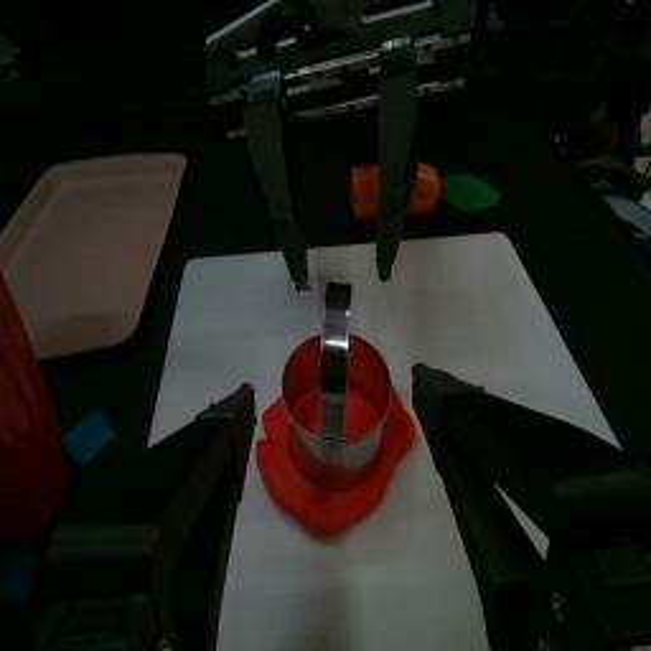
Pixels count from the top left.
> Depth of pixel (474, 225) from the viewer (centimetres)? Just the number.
33.5
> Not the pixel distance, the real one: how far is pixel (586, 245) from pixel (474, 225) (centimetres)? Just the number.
8.7
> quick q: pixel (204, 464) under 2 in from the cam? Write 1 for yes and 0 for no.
0
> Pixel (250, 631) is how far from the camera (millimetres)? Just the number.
174
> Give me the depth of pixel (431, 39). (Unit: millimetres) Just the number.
189
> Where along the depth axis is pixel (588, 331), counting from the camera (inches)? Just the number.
10.4
